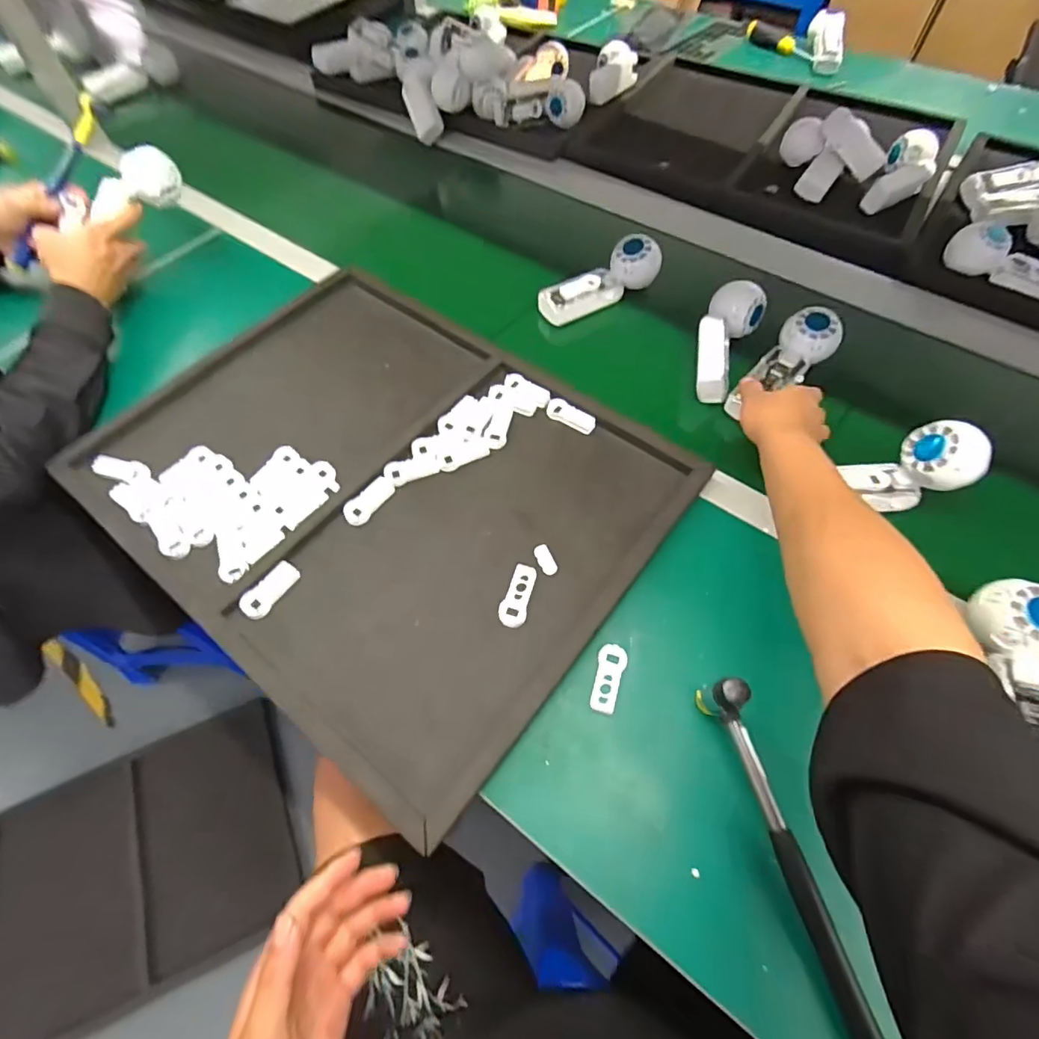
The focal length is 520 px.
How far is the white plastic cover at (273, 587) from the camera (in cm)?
47.9
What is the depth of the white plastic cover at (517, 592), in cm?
47.2
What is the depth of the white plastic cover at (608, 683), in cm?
44.6
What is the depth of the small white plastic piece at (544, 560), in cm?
49.0
